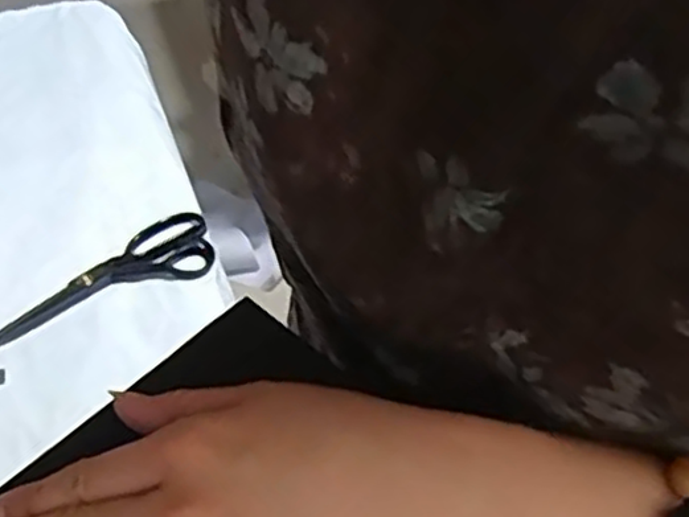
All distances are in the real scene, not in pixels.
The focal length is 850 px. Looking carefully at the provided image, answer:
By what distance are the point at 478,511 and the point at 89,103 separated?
84.3 centimetres

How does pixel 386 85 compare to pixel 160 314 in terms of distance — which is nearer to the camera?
pixel 386 85

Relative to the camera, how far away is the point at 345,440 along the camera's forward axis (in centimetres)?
27.5

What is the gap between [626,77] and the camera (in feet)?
0.671

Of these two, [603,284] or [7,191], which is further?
[7,191]

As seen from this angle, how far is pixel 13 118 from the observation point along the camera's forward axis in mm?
963

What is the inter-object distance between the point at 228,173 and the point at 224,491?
5.200ft

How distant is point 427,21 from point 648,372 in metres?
0.115

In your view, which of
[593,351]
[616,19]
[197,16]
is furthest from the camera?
[197,16]

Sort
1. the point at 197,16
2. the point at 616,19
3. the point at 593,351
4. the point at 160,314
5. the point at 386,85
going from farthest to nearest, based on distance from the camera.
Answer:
the point at 197,16, the point at 160,314, the point at 593,351, the point at 386,85, the point at 616,19

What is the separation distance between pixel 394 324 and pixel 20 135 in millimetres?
790

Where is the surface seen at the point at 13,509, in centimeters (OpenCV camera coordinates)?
(-11.7, 9.0, 29.3)

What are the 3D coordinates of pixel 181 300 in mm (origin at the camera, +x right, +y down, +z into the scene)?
(-156, 41, 803)

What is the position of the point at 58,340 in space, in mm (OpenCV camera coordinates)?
(-263, 76, 763)

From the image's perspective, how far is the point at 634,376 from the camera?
0.251 meters

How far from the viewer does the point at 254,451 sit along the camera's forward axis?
0.272m

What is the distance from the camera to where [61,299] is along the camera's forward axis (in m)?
0.786

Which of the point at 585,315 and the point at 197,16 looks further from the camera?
the point at 197,16

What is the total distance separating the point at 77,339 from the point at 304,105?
585 mm

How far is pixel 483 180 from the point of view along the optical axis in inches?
9.04

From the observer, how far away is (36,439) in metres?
0.700

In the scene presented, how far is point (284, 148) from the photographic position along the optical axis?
25.3 centimetres

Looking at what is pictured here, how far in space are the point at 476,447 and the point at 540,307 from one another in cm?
4.9
